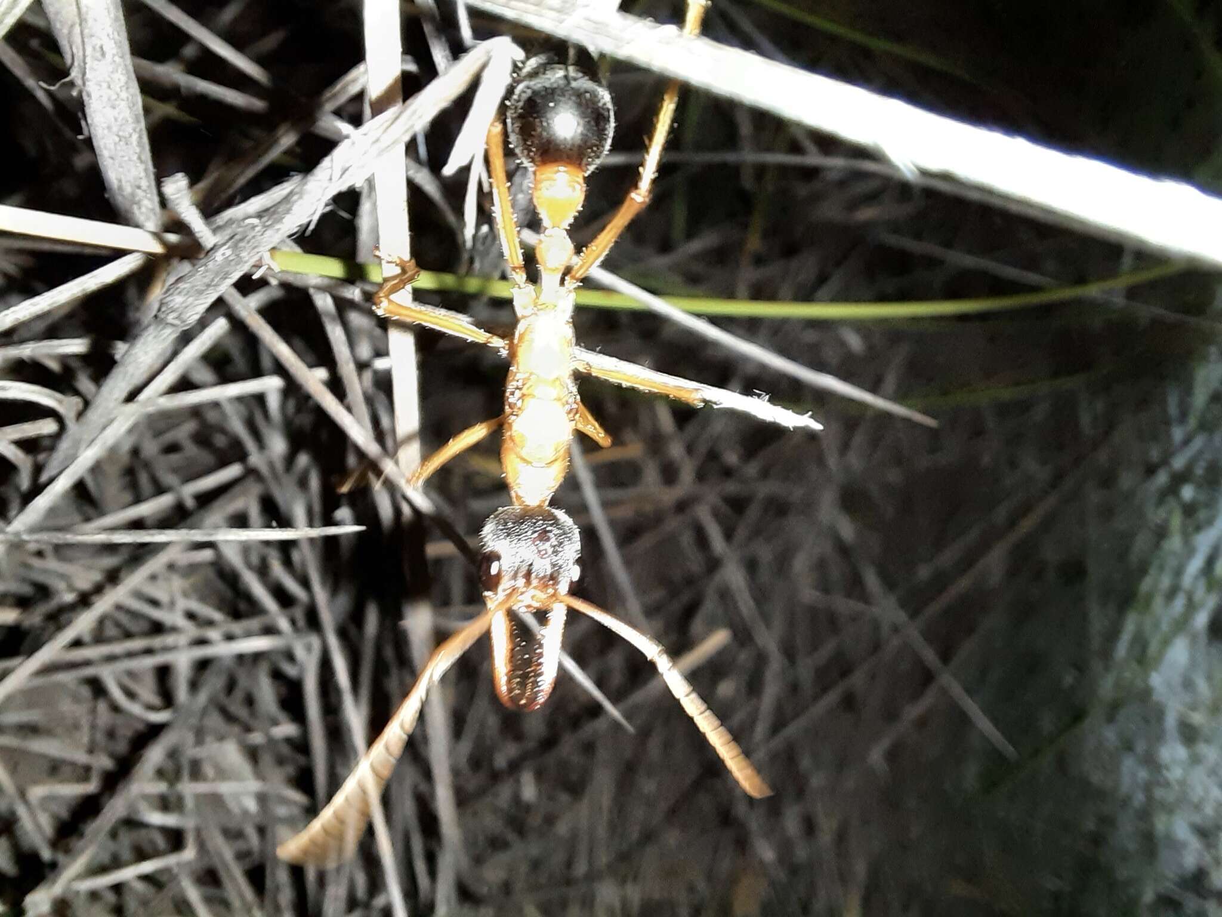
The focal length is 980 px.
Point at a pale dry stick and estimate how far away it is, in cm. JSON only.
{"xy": [263, 240], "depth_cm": 3.6}
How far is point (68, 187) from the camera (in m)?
0.05
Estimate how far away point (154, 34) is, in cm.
5.0
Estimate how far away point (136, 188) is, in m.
0.04
